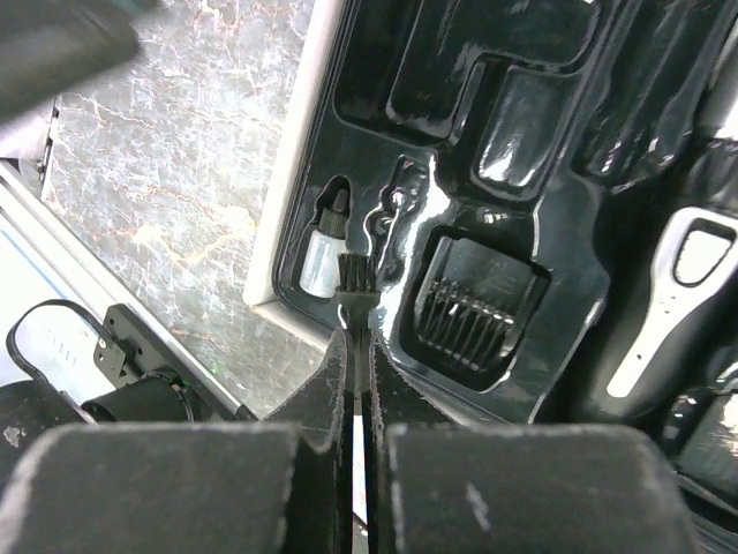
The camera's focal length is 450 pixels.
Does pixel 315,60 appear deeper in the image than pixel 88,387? No.
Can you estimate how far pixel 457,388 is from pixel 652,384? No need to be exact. 7 cm.
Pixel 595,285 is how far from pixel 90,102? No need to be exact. 40 cm.
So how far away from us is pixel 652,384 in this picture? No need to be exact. 17 cm.
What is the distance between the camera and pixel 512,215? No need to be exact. 18 cm.
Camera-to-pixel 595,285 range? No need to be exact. 17 cm.
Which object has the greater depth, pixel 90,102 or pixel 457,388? Pixel 90,102.
